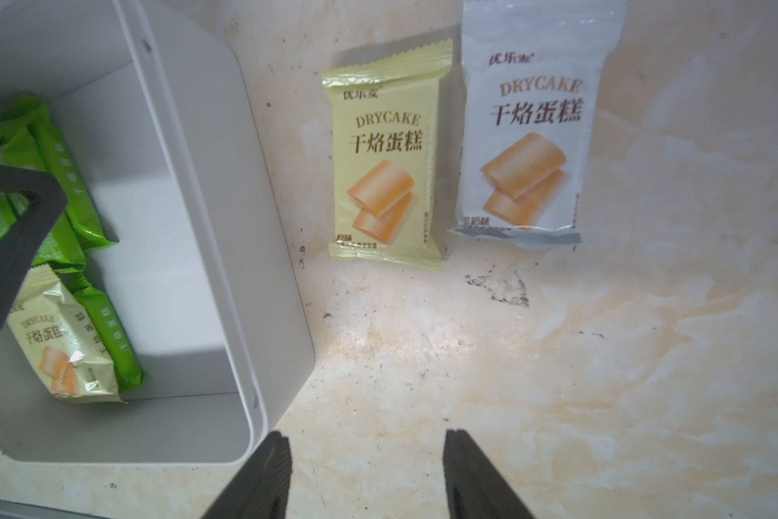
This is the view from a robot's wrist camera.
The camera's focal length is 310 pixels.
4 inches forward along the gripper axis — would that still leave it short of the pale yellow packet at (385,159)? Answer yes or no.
No
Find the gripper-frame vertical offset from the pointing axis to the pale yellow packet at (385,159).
Up 2.5 inches
